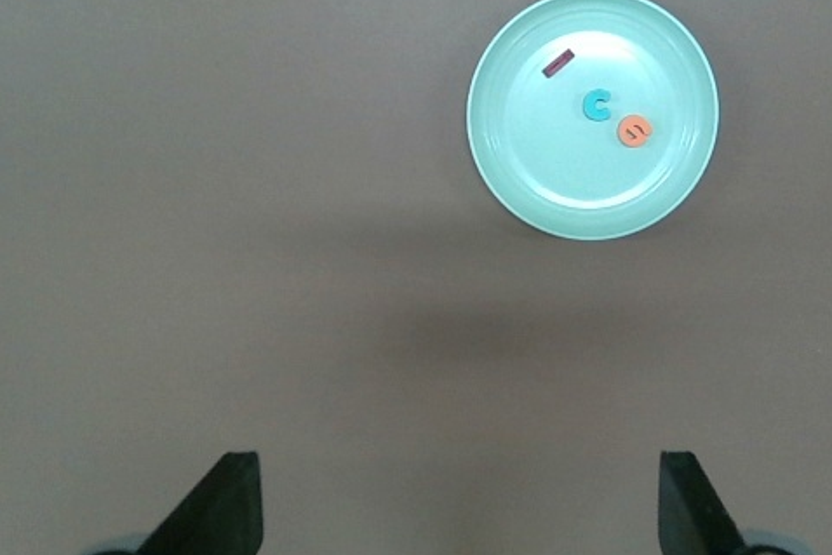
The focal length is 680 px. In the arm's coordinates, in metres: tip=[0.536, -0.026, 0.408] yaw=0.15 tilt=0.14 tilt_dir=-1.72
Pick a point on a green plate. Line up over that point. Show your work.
Green plate: pixel (536, 160)
Where the gripper would land: (512, 179)
Error right in the picture: about 0.020 m
Error up in the picture: about 0.013 m
Picture right, in the arm's axes = (cos(yaw), sin(yaw)) = (cos(0.15), sin(0.15)) = (0.989, 0.149)
Picture up, in the arm's axes = (-sin(yaw), cos(yaw)) = (-0.149, 0.989)
Move = error right * picture right + error up * picture up = 0.020 * (0.989, 0.149) + 0.013 * (-0.149, 0.989) = (0.018, 0.016) m
Goal = tip + move = (0.536, -0.026) + (0.018, 0.016) = (0.554, -0.010) m
Distance to move = sqrt(0.018^2 + 0.016^2) = 0.024 m
Lined up before the move (within 0.02 m)? 0.024 >= 0.02, so no
